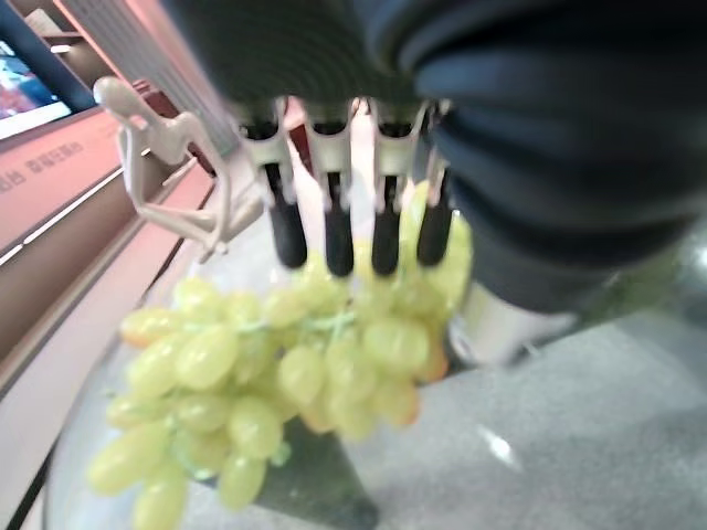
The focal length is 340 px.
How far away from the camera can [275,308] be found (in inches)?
6.34

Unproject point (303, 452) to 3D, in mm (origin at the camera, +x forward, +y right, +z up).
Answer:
(164, -27, -79)

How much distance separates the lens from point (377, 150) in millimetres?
114

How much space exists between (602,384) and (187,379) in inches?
6.09

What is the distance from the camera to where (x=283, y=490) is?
0.161m

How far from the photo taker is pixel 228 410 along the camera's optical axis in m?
0.146

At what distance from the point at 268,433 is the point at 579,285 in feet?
0.411

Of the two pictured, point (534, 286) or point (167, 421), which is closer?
point (534, 286)

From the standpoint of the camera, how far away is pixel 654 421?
11.6cm

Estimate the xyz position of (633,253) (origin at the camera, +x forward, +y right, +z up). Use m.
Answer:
(0.052, 0.040, 0.005)

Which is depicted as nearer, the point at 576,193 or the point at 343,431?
the point at 576,193

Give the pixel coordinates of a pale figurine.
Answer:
[166,166]

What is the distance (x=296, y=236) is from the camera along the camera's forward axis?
131 millimetres

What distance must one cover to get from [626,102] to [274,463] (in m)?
0.178

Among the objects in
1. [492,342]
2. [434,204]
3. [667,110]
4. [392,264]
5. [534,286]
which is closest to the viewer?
[667,110]

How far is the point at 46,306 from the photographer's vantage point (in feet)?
4.634

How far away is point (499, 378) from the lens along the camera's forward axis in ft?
0.484

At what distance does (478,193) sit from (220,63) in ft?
0.191
